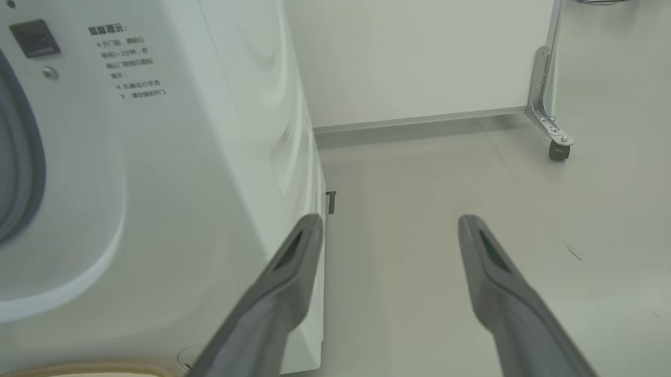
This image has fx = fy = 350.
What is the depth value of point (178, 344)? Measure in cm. approximately 39.0cm
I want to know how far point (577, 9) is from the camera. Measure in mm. approximately 1806mm
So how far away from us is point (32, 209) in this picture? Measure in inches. approximately 11.7in
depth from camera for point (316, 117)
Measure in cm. approximately 88.9cm
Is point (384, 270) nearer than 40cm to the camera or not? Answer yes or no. no
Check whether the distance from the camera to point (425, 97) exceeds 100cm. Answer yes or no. no
